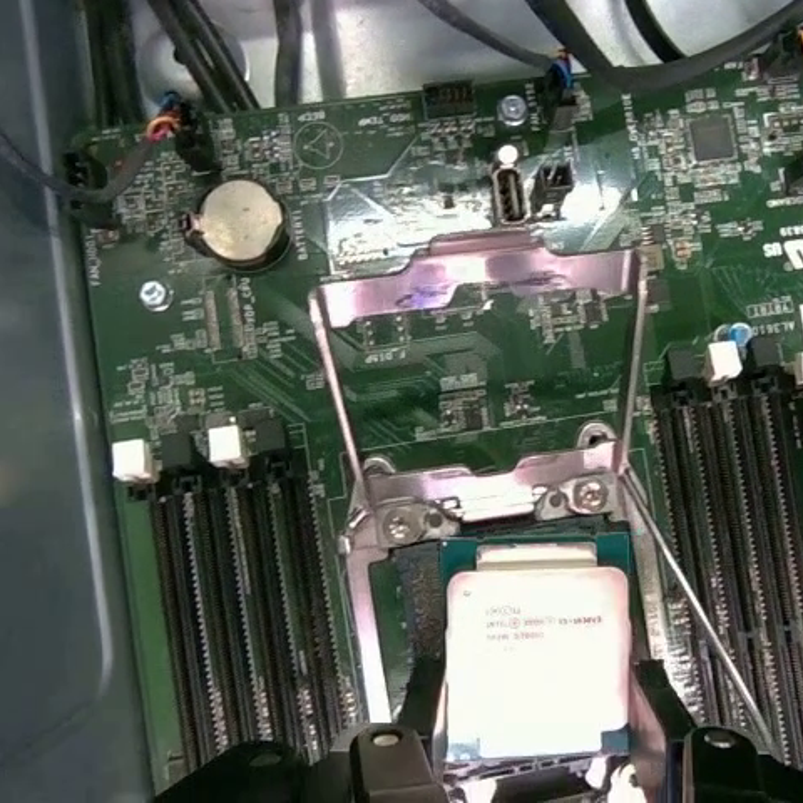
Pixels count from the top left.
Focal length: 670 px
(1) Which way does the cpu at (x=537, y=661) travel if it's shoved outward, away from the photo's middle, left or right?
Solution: Right.
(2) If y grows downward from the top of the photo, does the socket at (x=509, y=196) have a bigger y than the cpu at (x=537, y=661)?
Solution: No.
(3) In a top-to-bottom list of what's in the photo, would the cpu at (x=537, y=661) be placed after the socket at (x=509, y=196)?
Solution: Yes.
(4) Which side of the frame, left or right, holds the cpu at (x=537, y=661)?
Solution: Right.
